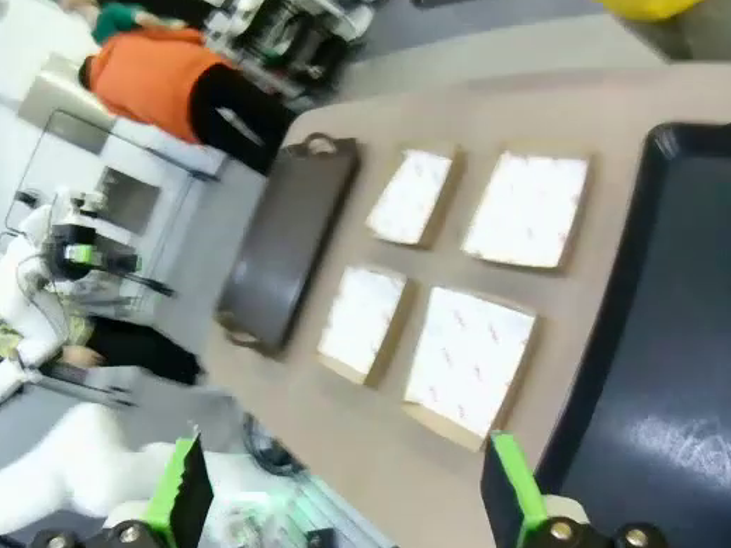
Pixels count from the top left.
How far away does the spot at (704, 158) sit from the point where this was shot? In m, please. 0.397 meters
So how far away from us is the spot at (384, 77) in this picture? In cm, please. 257.3 centimeters
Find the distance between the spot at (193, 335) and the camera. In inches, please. 131.5 inches
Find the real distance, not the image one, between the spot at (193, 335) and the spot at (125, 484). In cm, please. 272.7 centimeters
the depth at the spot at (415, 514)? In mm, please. 504 millimeters
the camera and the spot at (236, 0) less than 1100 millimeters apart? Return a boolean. false
